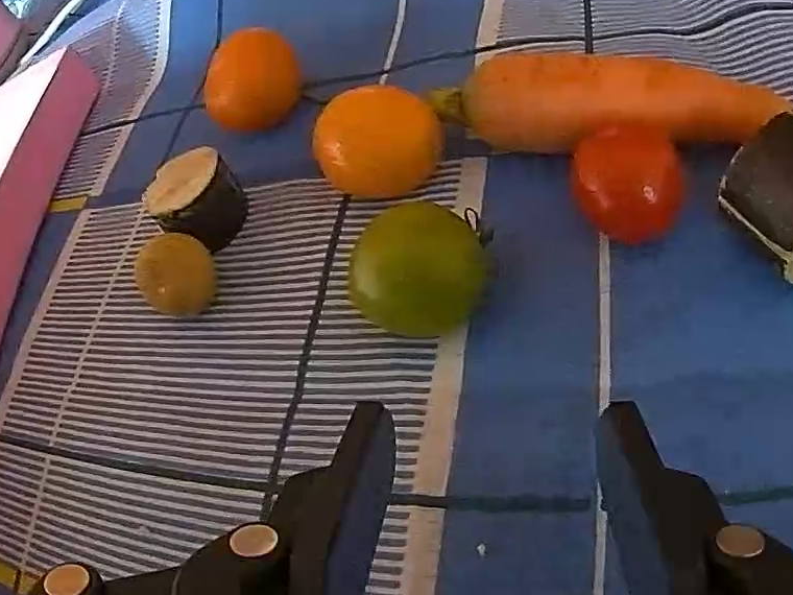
Q: How wide do my fingers need to spread to hold the green tomato at 416,267 (millimetres)? Digits only.
A: 33
Q: Is the red tomato at 628,184's width bigger than 40 mm? Yes or no?
A: No
Q: Who's closer to the camera, the green tomato at 416,267 or the kiwi?
A: green tomato
Q: Please tell me the depth of the carrot as seen from the camera. [millimetres] Digits only.
A: 165
Q: How far is the kiwi at 176,272 located from the carrot at 613,103 (millimetres)? Digits only.
A: 134
